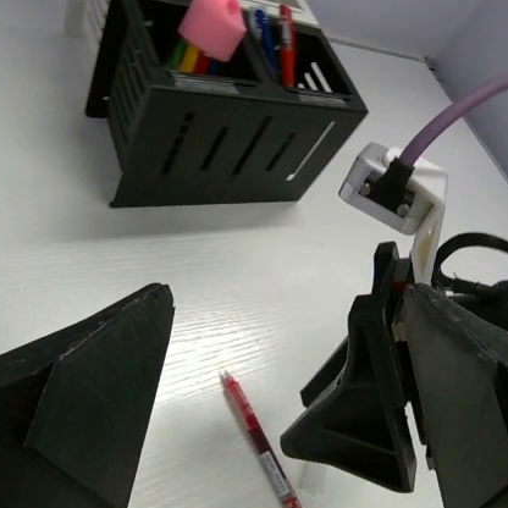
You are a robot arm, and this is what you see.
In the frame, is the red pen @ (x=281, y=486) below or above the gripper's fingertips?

below

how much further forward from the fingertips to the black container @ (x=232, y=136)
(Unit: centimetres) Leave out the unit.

20.5

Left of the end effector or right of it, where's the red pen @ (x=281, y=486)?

left

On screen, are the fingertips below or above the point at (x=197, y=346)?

above

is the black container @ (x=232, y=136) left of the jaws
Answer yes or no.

yes

